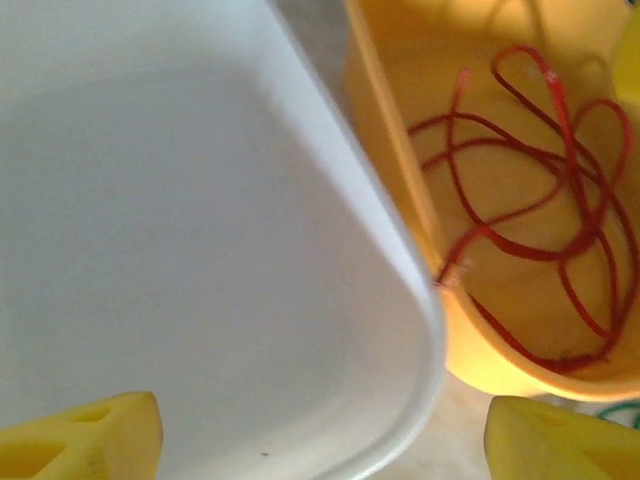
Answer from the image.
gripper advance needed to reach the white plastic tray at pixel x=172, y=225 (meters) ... 0.137
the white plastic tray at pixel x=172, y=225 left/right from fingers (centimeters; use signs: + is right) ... -7.2
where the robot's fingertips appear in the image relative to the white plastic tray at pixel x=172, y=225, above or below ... below
